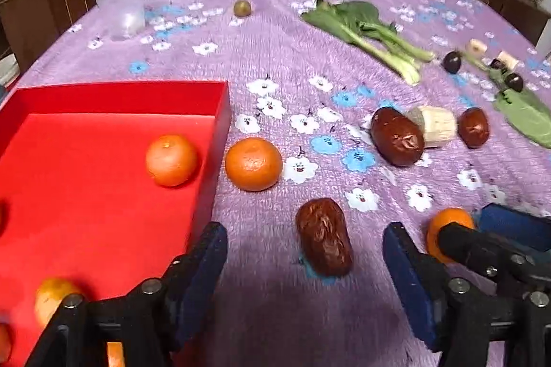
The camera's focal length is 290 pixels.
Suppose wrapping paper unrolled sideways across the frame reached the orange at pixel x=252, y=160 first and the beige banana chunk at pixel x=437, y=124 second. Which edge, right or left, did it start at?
left
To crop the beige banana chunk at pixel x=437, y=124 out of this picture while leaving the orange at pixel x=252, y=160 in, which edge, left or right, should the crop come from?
right
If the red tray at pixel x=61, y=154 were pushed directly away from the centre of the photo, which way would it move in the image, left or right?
left
